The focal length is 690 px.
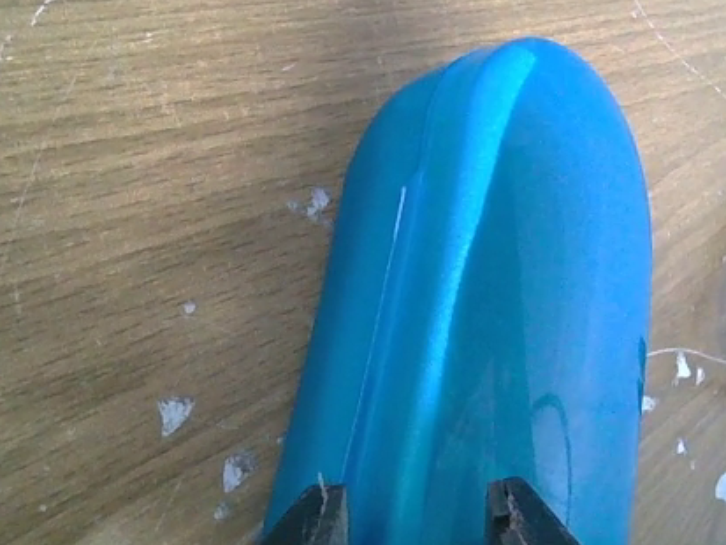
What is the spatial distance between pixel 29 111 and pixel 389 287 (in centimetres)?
5.7

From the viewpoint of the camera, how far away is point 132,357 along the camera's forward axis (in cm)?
10.8

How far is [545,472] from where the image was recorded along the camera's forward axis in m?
0.108

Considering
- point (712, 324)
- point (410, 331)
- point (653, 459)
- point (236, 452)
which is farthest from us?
point (712, 324)

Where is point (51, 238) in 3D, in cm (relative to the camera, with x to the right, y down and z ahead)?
(-4.4, -0.5, 10.2)

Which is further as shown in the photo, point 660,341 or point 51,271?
point 660,341

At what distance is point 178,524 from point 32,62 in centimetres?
7.3

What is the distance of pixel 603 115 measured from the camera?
0.121 meters

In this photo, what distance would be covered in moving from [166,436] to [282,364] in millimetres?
23

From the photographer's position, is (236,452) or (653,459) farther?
(653,459)

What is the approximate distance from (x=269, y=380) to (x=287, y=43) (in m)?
0.061

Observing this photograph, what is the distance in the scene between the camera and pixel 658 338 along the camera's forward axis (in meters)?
0.200

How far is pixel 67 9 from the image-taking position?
0.105 meters

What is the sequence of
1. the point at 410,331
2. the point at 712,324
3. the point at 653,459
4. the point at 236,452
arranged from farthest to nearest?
the point at 712,324
the point at 653,459
the point at 236,452
the point at 410,331

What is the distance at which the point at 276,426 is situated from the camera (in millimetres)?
122

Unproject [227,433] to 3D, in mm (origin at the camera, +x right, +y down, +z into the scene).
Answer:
(-22, 27, 116)

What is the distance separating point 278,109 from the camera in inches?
4.95

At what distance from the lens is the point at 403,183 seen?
106 mm

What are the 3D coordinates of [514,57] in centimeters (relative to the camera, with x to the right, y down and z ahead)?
(2.4, -3.4, 10.9)

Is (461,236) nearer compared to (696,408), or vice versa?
(461,236)

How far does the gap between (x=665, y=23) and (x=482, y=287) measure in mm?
159

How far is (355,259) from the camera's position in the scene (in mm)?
109

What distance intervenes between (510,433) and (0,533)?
0.238 ft
